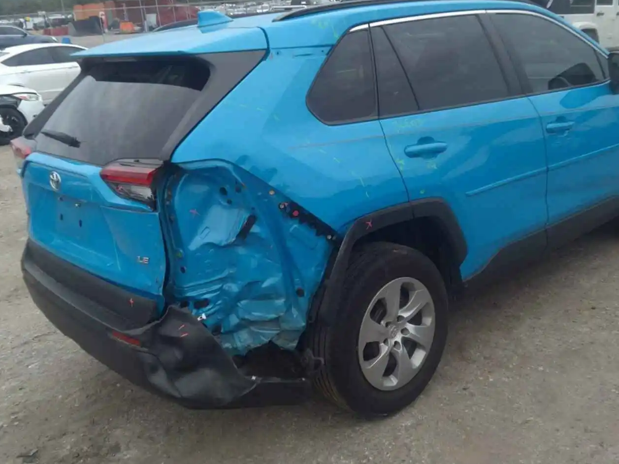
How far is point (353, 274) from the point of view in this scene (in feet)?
9.58

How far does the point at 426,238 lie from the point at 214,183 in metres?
1.23

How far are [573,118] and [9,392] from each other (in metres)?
3.51

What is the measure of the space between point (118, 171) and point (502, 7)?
8.02 ft

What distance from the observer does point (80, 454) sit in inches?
128

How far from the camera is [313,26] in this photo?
298 centimetres

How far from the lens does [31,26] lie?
1432 inches

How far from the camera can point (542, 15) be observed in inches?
161

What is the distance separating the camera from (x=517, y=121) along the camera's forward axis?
3600mm

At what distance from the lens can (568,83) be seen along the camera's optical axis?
4075mm

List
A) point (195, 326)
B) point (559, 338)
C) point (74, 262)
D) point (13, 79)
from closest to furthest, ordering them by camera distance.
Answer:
point (195, 326), point (74, 262), point (559, 338), point (13, 79)

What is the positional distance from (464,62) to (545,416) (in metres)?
1.77

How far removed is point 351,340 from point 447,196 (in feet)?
2.76

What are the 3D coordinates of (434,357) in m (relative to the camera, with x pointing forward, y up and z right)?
(3.35, -0.60, 0.60)

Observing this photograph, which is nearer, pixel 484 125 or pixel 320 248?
pixel 320 248

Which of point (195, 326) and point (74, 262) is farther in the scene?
point (74, 262)

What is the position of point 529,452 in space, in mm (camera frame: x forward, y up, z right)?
(2948, -924, 925)

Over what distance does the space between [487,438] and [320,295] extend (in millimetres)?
1004

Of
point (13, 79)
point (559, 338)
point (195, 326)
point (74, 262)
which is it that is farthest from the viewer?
point (13, 79)

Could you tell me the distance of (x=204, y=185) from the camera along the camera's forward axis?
261 cm

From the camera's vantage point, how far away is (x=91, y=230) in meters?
2.92

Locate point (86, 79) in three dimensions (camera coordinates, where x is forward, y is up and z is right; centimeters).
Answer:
(331, 73, -107)
